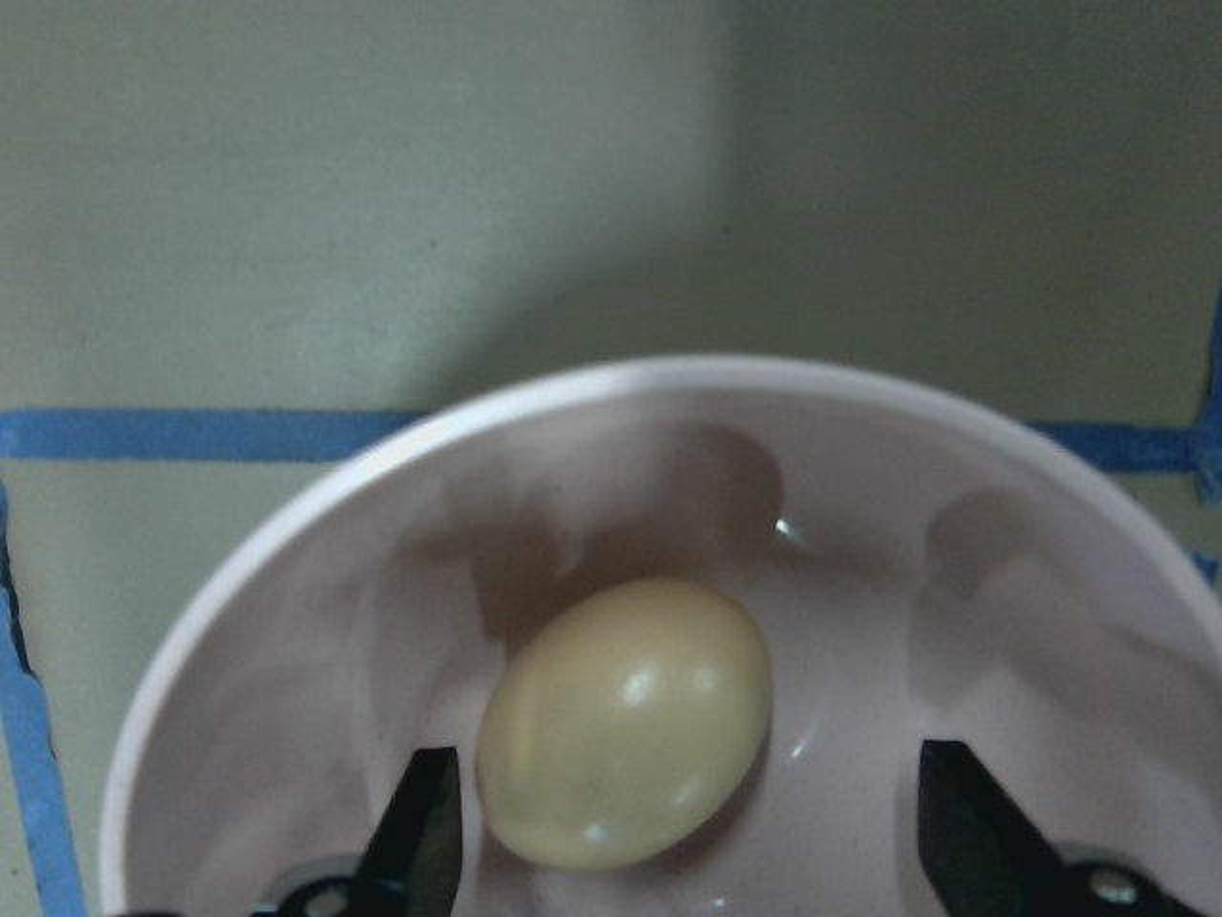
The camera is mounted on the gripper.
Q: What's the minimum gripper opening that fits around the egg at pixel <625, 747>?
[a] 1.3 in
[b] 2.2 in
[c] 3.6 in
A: [b]
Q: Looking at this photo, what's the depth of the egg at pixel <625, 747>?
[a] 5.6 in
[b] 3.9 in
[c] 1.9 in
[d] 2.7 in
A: [a]
